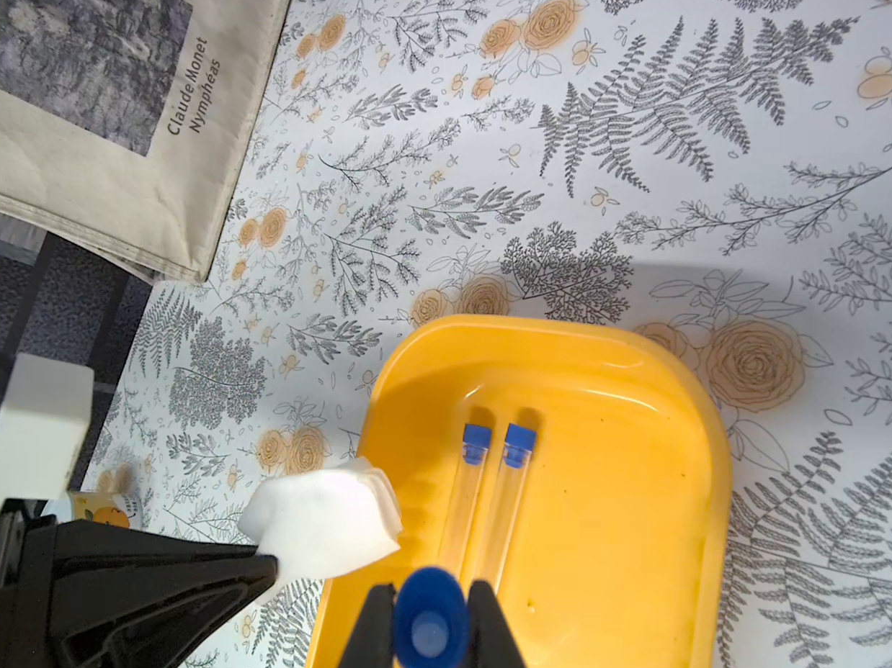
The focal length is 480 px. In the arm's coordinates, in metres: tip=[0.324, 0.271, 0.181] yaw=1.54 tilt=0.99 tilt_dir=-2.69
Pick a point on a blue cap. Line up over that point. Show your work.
Blue cap: at (428, 611)
Where the gripper would land: (426, 610)
Error right in the image ≈ 0.006 m
Error up in the image ≈ 0.001 m
Image right, in the arm's axes = (cos(yaw), sin(yaw)) = (cos(1.54), sin(1.54)) = (0.031, 1.000)
Image up, in the arm's axes = (-sin(yaw), cos(yaw)) = (-1.000, 0.031)
Move = error right · image right + error up · image up = 0.006 · (0.031, 1.000) + 0.001 · (-1.000, 0.031) = (-0.001, 0.006) m
New position = tip + move = (0.324, 0.271) + (-0.001, 0.006) = (0.323, 0.277) m
Length of the move = √((-0.001)² + 0.006²) = 0.006 m
Lined up already (within 0.02 m)? 0.006 < 0.02, so yes
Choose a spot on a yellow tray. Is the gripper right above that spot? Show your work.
Yellow tray: at (615, 557)
Where the gripper would land: (426, 610)
Error right in the image ≈ -0.007 m (as if seen from straight overhead; perspective puts the point's pixel right of the landing spot)
Error up in the image ≈ 0.005 m
Image right, in the arm's axes = (cos(yaw), sin(yaw)) = (cos(1.54), sin(1.54)) = (0.031, 1.000)
Image up, in the arm's axes = (-sin(yaw), cos(yaw)) = (-1.000, 0.031)
Move = error right · image right + error up · image up = -0.007 · (0.031, 1.000) + 0.005 · (-1.000, 0.031) = (-0.005, -0.007) m
New position = tip + move = (0.324, 0.271) + (-0.005, -0.007) = (0.319, 0.264) m
Length of the move = √((-0.005)² + (-0.007)²) = 0.009 m
Lined up (within 0.02 m)? 0.009 < 0.02, so yes
